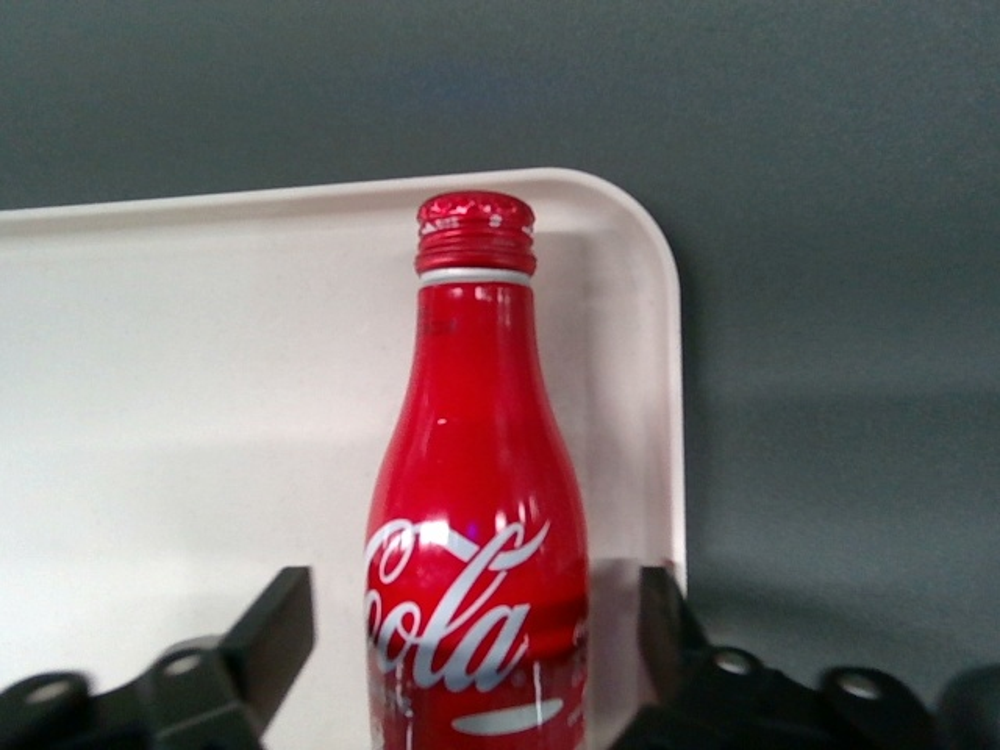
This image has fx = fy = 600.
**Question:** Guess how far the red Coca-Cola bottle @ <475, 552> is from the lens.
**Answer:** 125 millimetres

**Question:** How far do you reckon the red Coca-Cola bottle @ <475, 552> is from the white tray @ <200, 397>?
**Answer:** 112 millimetres

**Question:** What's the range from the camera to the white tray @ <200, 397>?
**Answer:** 187 millimetres

